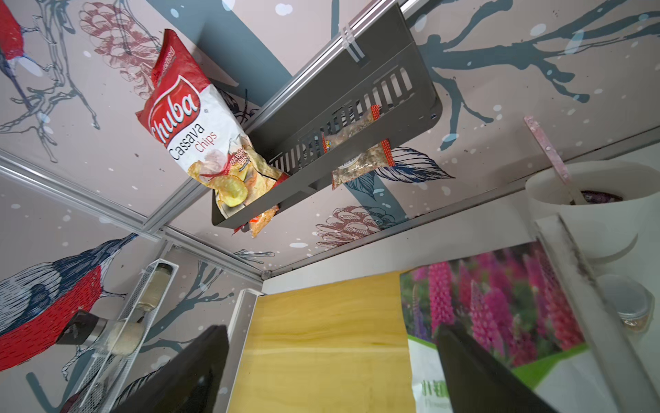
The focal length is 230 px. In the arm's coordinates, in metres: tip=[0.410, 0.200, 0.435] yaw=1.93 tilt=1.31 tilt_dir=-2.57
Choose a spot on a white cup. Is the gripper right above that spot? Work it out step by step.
White cup: pixel (603, 225)
Where the gripper would land: (413, 373)
Offset right in the picture ≈ 0.190 m
Offset up in the picture ≈ 0.152 m
Picture right, in the arm's axes = (cos(yaw), sin(yaw)) = (cos(1.93), sin(1.93)) = (-0.352, 0.936)
Picture up, in the arm's axes = (-sin(yaw), cos(yaw)) = (-0.936, -0.352)
Move = offset right × picture right + offset up × picture up = 0.190 × (-0.352, 0.936) + 0.152 × (-0.936, -0.352) = (-0.209, 0.124) m
New position = tip + move = (0.410, 0.200) + (-0.209, 0.124) = (0.201, 0.324) m
Length of the move = √((-0.209)² + 0.124²) = 0.243 m
Lined up (within 0.02 m)? 0.243 ≥ 0.02, so no
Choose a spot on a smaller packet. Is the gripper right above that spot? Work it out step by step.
Smaller packet: pixel (376, 158)
Where the gripper would land: (413, 373)
Offset right in the picture ≈ 0.004 m
Offset up in the picture ≈ 0.202 m
Picture right, in the arm's axes = (cos(yaw), sin(yaw)) = (cos(1.93), sin(1.93)) = (-0.352, 0.936)
Picture up, in the arm's axes = (-sin(yaw), cos(yaw)) = (-0.936, -0.352)
Move = offset right × picture right + offset up × picture up = 0.004 × (-0.352, 0.936) + 0.202 × (-0.936, -0.352) = (-0.190, -0.067) m
New position = tip + move = (0.410, 0.200) + (-0.190, -0.067) = (0.220, 0.133) m
Length of the move = √((-0.190)² + (-0.067)²) = 0.201 m
Lined up (within 0.02 m)? 0.201 ≥ 0.02, so no
